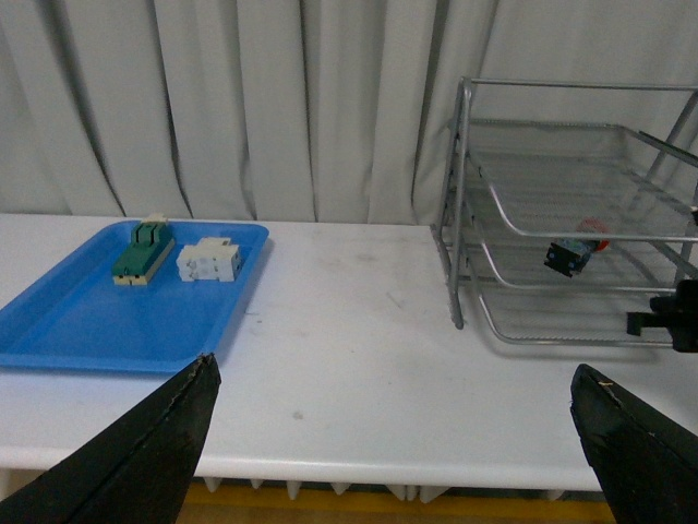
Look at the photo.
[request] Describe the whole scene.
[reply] A white table stands in front of a pale curtain, with a shallow tray holding two blocky objects on the left and a metal rack with sloping shelves on the right. A dark object with a red part sits on the rack, and dark gripper fingers reach in from the lower corners.
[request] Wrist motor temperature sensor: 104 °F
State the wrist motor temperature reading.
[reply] The wrist motor temperature reads 104 °F.
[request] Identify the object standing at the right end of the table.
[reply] It is a metal rack with several tilted wire-mesh shelves.
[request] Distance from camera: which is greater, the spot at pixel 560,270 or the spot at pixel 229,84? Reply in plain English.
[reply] The spot at pixel 229,84, I'd say.
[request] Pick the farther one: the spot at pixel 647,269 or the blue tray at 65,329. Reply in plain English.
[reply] The spot at pixel 647,269 lies farther out.
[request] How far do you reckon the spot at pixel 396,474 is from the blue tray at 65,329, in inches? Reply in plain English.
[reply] Close to 17 in.
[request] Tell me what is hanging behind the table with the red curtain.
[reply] The curtain behind the table is actually pale grey or off-white, not red.
